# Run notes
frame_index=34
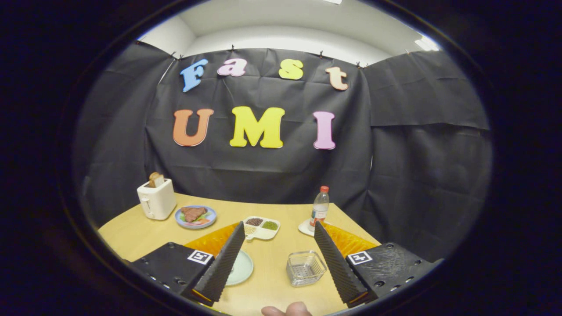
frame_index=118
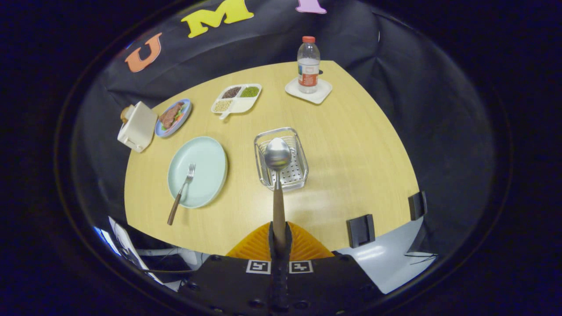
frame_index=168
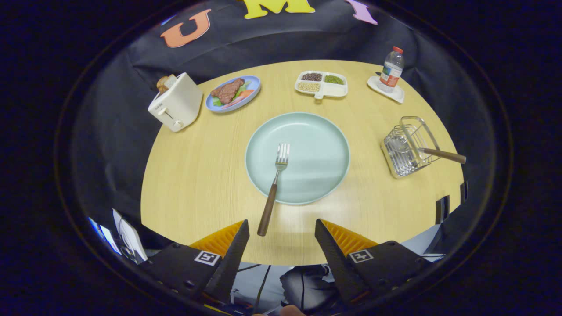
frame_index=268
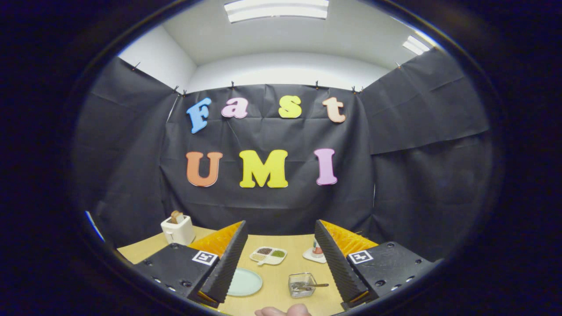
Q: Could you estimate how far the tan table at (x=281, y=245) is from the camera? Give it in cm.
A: around 66 centimeters
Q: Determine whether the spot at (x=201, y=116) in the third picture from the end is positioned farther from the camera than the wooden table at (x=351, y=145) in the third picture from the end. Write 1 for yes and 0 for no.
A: 1
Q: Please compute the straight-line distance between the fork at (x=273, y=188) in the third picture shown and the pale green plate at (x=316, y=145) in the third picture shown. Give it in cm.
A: around 13 centimeters
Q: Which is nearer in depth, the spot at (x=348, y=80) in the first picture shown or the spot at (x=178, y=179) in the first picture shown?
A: the spot at (x=178, y=179) in the first picture shown
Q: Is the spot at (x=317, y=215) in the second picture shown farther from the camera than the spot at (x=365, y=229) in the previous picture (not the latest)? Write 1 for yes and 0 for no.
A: 1
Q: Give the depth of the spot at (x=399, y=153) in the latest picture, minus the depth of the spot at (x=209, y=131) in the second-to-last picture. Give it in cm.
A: 51 centimeters
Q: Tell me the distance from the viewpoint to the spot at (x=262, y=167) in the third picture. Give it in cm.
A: around 28 centimeters
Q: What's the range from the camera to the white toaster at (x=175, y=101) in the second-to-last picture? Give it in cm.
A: around 27 centimeters
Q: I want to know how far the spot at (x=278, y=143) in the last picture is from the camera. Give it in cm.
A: around 113 centimeters
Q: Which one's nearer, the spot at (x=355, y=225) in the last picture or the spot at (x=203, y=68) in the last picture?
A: the spot at (x=355, y=225) in the last picture
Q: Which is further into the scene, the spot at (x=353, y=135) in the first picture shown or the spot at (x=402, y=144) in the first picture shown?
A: the spot at (x=353, y=135) in the first picture shown
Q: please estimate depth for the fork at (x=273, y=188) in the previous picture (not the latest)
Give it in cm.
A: around 22 centimeters
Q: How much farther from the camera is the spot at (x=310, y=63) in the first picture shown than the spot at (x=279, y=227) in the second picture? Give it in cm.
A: 95 centimeters
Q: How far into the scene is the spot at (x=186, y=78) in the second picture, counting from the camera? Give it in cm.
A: around 52 centimeters
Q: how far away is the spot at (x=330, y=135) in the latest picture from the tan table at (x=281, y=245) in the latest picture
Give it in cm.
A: around 108 centimeters
